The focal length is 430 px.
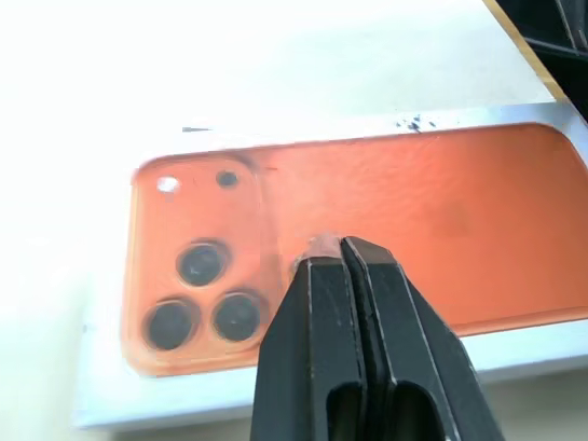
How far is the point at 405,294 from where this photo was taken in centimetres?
6.9

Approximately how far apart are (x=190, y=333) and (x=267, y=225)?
37mm

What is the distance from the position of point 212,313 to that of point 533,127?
0.130 metres

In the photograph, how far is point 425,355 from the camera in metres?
0.061

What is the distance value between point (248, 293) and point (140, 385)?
0.035 meters

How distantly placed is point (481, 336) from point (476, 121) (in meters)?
0.082

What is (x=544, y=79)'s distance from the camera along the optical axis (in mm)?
227

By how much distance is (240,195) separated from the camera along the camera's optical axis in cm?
13.3

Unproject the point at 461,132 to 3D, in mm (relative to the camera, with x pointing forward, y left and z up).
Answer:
(150, -59, 31)

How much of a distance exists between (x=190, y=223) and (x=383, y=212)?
58 mm

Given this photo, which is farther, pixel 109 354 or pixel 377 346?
pixel 109 354

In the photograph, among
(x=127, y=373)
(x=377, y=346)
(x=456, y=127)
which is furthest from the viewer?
(x=456, y=127)

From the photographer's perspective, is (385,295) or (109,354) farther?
(109,354)

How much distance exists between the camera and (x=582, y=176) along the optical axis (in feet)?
0.462

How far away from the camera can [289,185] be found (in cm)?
13.5

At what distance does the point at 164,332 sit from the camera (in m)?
0.111

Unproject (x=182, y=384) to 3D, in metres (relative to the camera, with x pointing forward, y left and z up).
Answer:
(0.104, 0.027, -0.041)

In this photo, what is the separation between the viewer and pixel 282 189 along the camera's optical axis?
5.29 inches

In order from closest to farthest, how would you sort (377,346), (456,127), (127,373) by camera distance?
(377,346)
(127,373)
(456,127)

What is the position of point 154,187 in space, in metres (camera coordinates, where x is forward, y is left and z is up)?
(0.136, 0.045, 0.011)

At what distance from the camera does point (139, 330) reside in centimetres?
11.1

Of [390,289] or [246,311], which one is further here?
[246,311]

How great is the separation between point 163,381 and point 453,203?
9.7 cm
